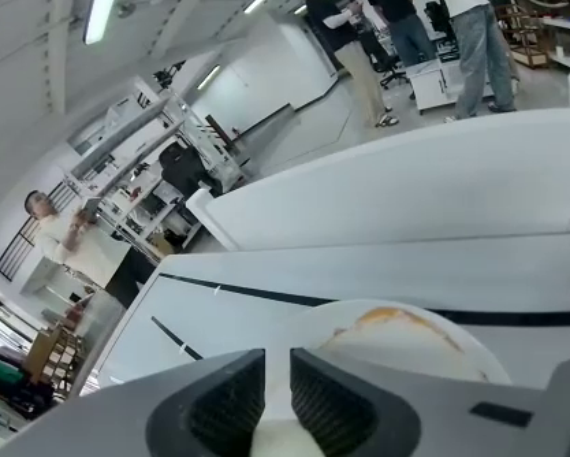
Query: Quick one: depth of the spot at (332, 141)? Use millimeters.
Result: Approximately 2680 millimeters.
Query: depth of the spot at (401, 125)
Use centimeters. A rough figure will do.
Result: The depth is 202 centimeters.
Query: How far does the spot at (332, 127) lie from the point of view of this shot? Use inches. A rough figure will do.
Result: Estimated at 121 inches.
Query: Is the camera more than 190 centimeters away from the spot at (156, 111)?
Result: yes
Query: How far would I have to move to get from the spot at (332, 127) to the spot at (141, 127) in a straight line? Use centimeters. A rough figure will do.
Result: Just about 301 centimeters.
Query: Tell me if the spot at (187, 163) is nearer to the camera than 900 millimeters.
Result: no
